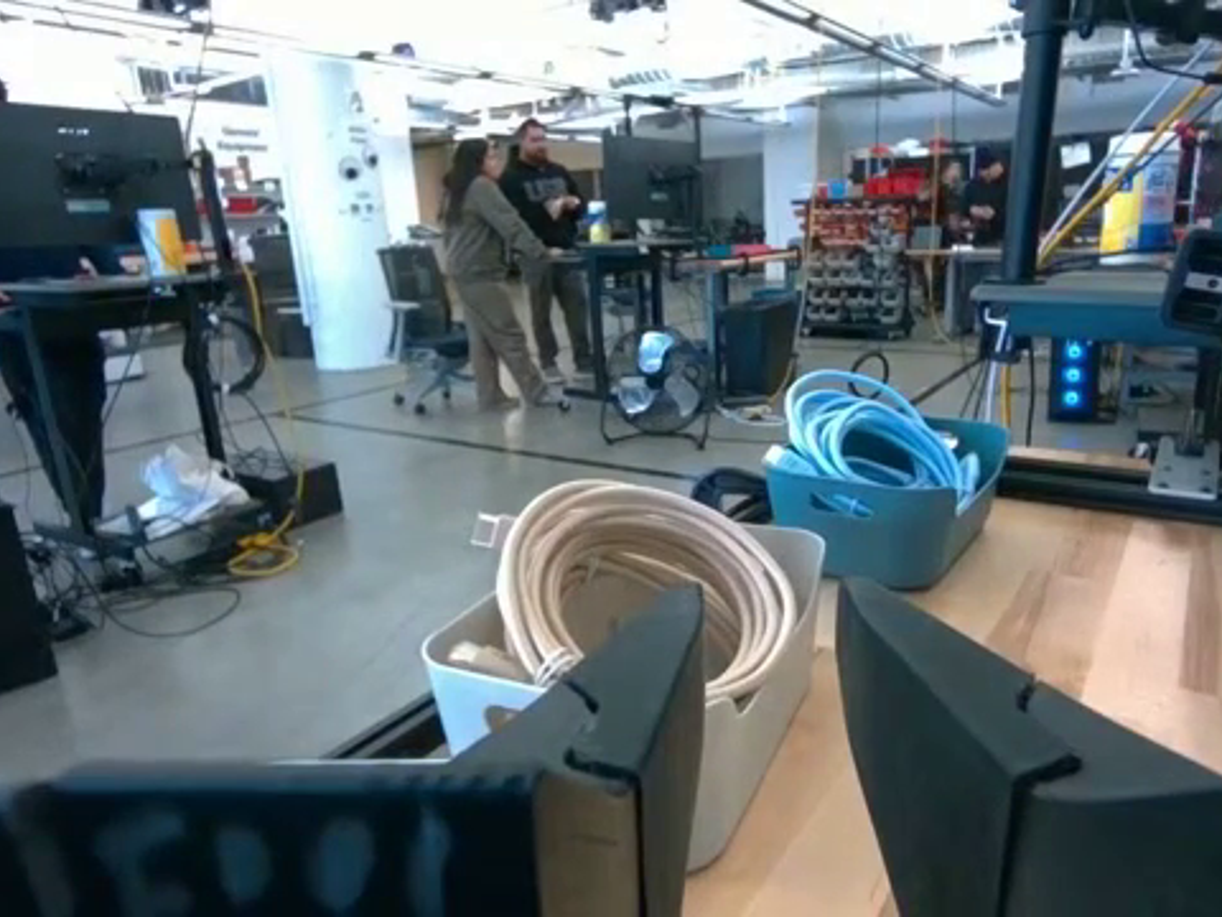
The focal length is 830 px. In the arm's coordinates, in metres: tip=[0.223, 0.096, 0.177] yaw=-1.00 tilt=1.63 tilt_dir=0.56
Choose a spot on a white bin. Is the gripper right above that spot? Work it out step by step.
White bin: pixel (477, 699)
Spot straight below the gripper: below the image
Gap right in the image ~ -0.102 m
Gap up in the image ~ 0.188 m
Image right, in the arm's axes = (cos(yaw), sin(yaw)) = (cos(-1.00), sin(-1.00)) = (0.540, -0.841)
Image up, in the arm's axes = (-sin(yaw), cos(yaw)) = (0.841, 0.540)
Move = gap right * image right + gap up * image up = -0.102 * (0.540, -0.841) + 0.188 * (0.841, 0.540) = (0.103, 0.187) m
Target = tip + move = (0.223, 0.096) + (0.103, 0.187) = (0.326, 0.283) m
Length of the move = sqrt(0.103**2 + 0.187**2) = 0.213 m
Lined up (within 0.02 m)? 0.213 >= 0.02, so no
